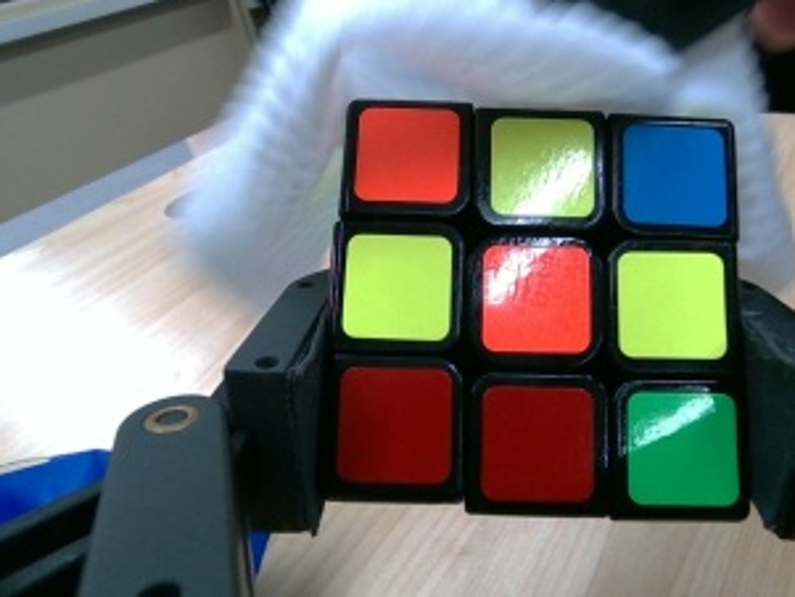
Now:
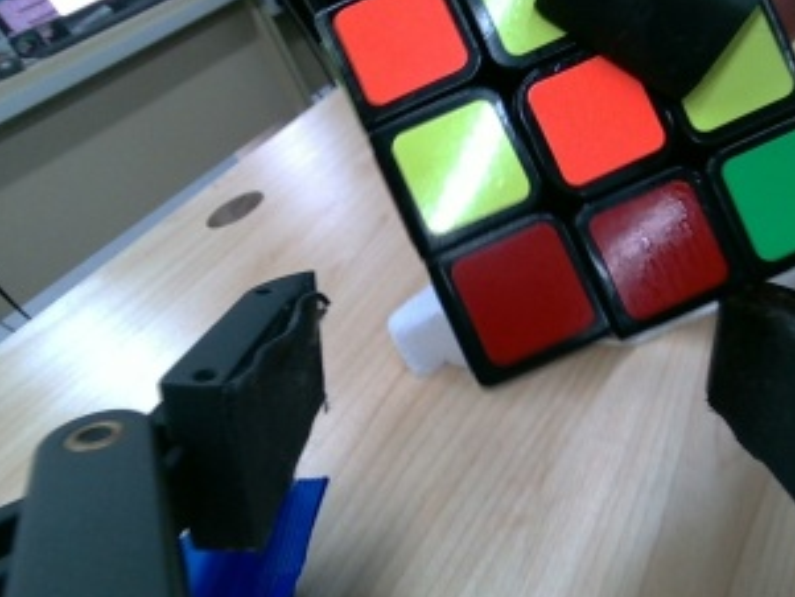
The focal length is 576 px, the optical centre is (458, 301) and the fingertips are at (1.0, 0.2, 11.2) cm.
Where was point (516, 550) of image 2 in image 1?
[459, 579]
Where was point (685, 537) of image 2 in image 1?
[616, 587]
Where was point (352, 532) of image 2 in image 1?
[296, 546]
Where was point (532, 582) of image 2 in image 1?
out of view
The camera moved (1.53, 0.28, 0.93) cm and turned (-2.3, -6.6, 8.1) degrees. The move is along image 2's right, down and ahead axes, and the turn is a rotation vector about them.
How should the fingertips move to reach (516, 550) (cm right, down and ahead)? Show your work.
In image 1: (459, 579)
Lens distortion: small
Without the rotation = (459, 579) rotated by (2.3, 6.6, -8.1) degrees = (562, 546)
Disparity in x = 562 - 516 = 46 px
Pixels from centre = 562 - 458 = 104 px
Depth = (focal length * move right - pixels from centre * move ahead) / disparity = (576 * 1.53 - 104 * 0.93) / 46 = (881.28 - 96.72) / 46 = 784.56 / 46 = 17.1 cm
Right of the camera = (x - centre x) * depth / focal length = (516 - 458) * 17.1 / 576 = 1.7 cm
Down from the camera = (y - centre y) * depth / focal length = (550 - 301) * 17.1 / 576 = 7.4 cm
From the fingertips = (right, down, depth) - fingertips = (1.7, 7.4, 17.1) - (1.0, 0.2, 11.2) = (0.7, 7.2, 5.9) cm
Between the fingers? no
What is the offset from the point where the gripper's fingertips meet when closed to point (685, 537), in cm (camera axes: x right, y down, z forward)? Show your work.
In image 1: (616, 587)
Lens distortion: small
Without the rotation = (616, 587) rotated by (2.3, 6.6, -8.1) degrees = (725, 540)
Disparity in x = 725 - 685 = 40 px
Pixels from centre = 725 - 458 = 267 px
Depth = (focal length * move right - pixels from centre * move ahead) / disparity = (576 * 1.53 - 267 * 0.93) / 40 = (881.28 - 248.31) / 40 = 632.97 / 40 = 15.8 cm
Right of the camera = (x - centre x) * depth / focal length = (685 - 458) * 15.8 / 576 = 6.2 cm
Down from the camera = (y - centre y) * depth / focal length = (537 - 301) * 15.8 / 576 = 6.5 cm
From the fingertips = (right, down, depth) - fingertips = (6.2, 6.5, 15.8) - (1.0, 0.2, 11.2) = (5.2, 6.3, 4.6) cm
Between the fingers? no
